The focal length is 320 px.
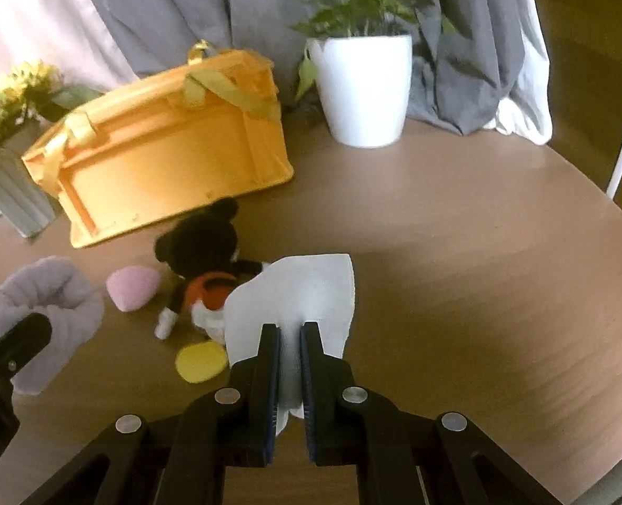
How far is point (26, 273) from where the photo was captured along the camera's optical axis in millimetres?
127

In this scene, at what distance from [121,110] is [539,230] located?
0.429 m

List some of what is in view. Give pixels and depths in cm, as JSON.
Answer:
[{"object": "thin white tissue", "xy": [300, 295], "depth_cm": 13.6}]

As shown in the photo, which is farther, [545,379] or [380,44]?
[380,44]

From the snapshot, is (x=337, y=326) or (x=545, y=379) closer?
(x=337, y=326)

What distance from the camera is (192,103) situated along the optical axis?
0.848ft

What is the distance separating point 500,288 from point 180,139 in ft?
1.066

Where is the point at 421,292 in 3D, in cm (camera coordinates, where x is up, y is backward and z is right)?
(-3.2, -24.3, 8.7)

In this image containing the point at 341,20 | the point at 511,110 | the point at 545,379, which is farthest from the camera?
the point at 511,110

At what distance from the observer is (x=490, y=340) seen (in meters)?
0.203

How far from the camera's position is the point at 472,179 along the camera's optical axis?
34.6 cm

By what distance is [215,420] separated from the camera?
6.8 centimetres

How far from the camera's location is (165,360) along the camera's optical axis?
0.218m

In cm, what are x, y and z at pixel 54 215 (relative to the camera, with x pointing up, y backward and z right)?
(5.9, -40.5, -41.5)

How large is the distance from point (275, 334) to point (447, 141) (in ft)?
1.368

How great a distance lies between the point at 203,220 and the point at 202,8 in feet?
1.231

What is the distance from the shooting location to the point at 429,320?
0.224 metres

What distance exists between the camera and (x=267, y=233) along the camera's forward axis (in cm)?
31.2
